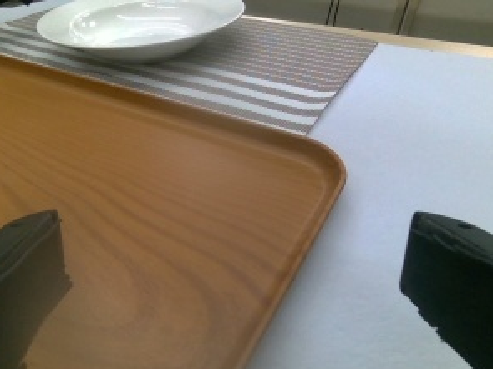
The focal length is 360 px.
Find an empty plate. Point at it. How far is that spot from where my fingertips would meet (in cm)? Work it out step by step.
Where the fingertips would meet: at (227, 221), depth ≈ 11.2 cm
Empty plate: at (137, 25), depth ≈ 42.0 cm
Ahead = object depth - fingertip depth = 42.0 - 11.2 = 30.8 cm
Right of the fingertips ≈ -7.9 cm
Down from the fingertips ≈ -20.9 cm
Distance = √(ahead² + right² + down²) = √(30.8² + (-7.9)² + (-20.9)²) = 38.1 cm
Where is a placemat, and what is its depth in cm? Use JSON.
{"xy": [296, 67], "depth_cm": 32.8}
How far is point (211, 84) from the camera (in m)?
0.311
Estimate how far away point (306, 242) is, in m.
0.164
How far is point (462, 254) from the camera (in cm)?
7.2
